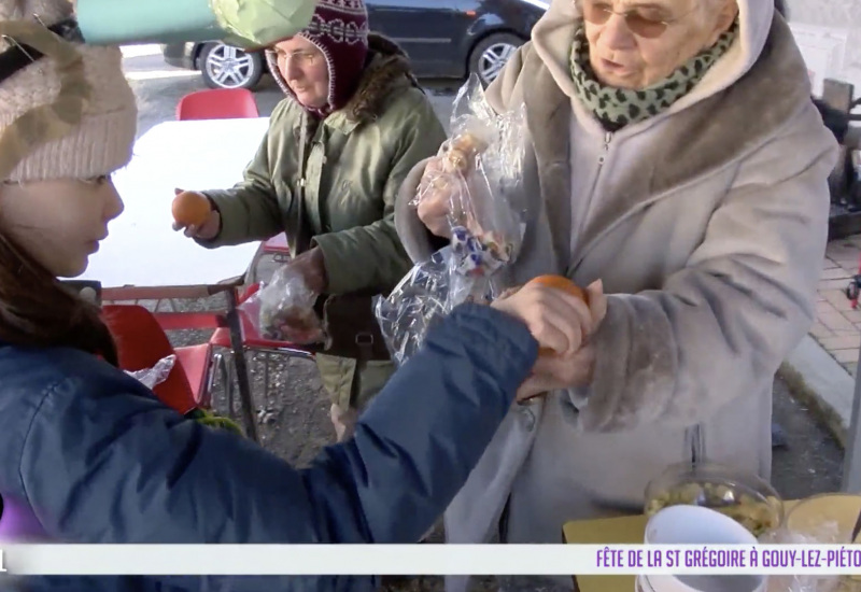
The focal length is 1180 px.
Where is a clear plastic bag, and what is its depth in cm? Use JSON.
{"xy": [470, 221], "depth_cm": 154.0}
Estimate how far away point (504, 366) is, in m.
1.235
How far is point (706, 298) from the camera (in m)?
1.358
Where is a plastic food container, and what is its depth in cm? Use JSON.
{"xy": [718, 494], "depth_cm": 146.5}
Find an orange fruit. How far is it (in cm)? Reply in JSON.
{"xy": [564, 287], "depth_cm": 133.8}
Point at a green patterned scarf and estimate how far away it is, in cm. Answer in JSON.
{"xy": [644, 98], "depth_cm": 142.0}
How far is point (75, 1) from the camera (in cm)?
116.0
